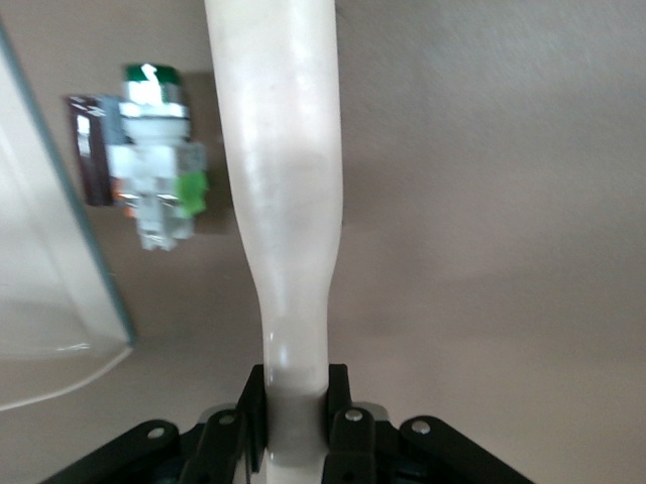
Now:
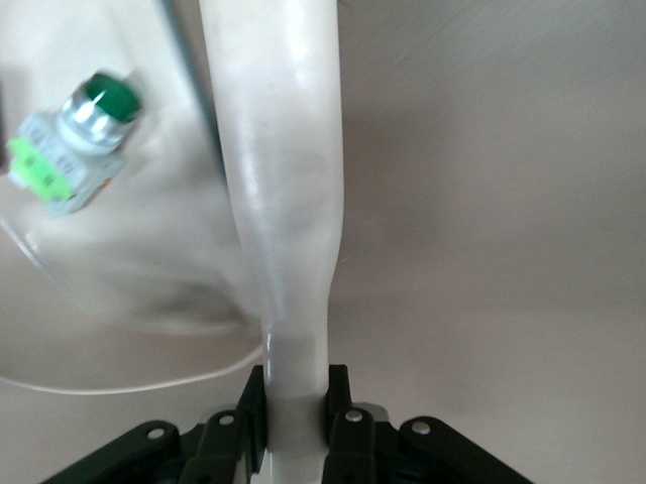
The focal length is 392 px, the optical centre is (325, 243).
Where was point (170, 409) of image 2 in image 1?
[19, 440]
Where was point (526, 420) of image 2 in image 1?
hidden
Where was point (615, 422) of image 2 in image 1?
hidden
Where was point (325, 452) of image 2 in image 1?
moved
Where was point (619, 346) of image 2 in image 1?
[441, 379]
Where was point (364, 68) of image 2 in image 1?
[208, 114]
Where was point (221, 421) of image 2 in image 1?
on the gripper
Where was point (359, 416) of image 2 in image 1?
on the gripper
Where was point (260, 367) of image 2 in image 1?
on the gripper
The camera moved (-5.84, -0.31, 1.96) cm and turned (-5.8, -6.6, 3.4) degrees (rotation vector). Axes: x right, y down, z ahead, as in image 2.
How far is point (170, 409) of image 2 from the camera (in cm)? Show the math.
Same point in image 1: (19, 440)
Lens distortion: small
With the camera's turn undone = (19, 440) rotated by (5.8, 6.6, -3.4) degrees = (106, 395)
Parallax in x = 106 - 170 = -64 px
Pixels from centre = 106 - 325 = -219 px
Depth = (focal length × move right - pixels from centre × move ahead) / parallax = (392 × (-5.84) - (-219) × 1.96) / (-64) = (-2289.28 - (-429.24)) / (-64) = -1860.04 / (-64) = 29.1 cm
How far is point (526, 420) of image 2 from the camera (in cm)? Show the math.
Same point in image 1: hidden, so can't triangulate
Estimated depth ≈ 23.6 cm
